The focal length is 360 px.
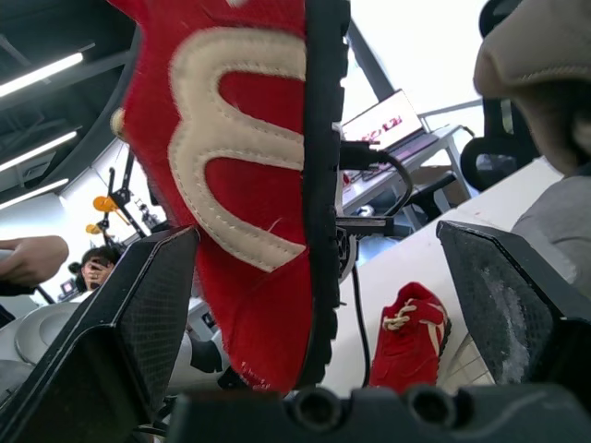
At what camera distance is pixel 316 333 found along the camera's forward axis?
12.6cm

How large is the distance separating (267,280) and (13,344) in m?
0.255

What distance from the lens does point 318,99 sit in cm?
10.4

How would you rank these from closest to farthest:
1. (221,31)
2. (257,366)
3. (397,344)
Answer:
1. (221,31)
2. (257,366)
3. (397,344)

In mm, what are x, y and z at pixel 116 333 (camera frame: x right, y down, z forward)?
(-31, 19, 60)

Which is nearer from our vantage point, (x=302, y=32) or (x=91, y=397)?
(x=91, y=397)

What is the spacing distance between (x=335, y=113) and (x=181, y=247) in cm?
5.8

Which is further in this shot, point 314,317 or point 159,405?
point 314,317

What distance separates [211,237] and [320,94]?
0.054 metres

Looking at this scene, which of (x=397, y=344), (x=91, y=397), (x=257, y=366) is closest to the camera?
(x=91, y=397)

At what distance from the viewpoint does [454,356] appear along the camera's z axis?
1.320ft

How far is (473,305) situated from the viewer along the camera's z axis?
8.7 centimetres

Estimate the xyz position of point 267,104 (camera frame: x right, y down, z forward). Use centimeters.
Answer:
(-0.9, -3.3, 10.2)

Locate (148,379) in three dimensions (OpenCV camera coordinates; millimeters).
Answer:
(-29, 30, 68)

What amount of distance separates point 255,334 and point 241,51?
0.296ft

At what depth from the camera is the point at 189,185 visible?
4.21 inches

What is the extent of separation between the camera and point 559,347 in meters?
0.060

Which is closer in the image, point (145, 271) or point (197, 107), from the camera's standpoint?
point (145, 271)

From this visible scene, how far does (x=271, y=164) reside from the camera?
0.346ft

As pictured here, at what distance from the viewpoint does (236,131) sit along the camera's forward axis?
0.334ft

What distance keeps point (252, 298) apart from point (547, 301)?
0.274 ft

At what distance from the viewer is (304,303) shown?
121 millimetres

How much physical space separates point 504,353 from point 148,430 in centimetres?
7.1
